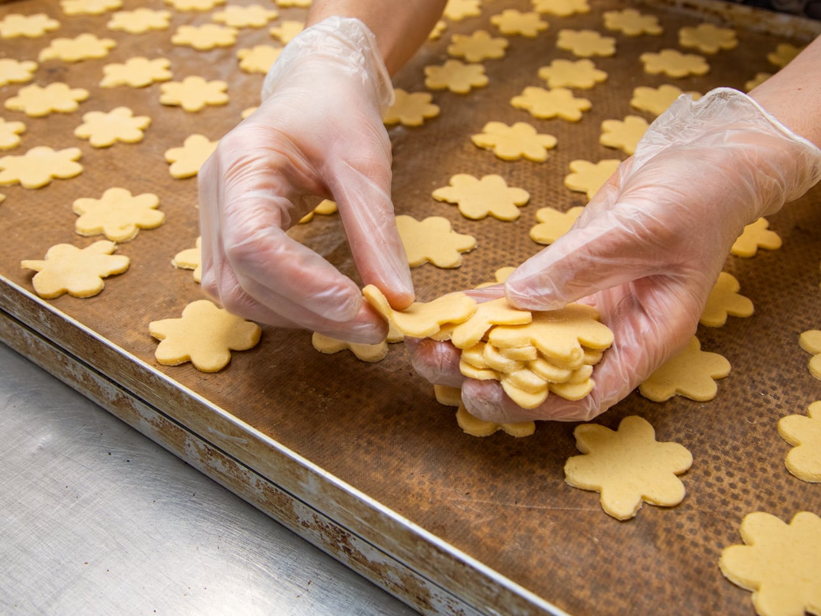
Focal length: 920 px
1. Work out how far the wrinkled plastic glove located at (651,246) is from the camera's viewpoint. Reply in plain English.
About 37.3 centimetres.
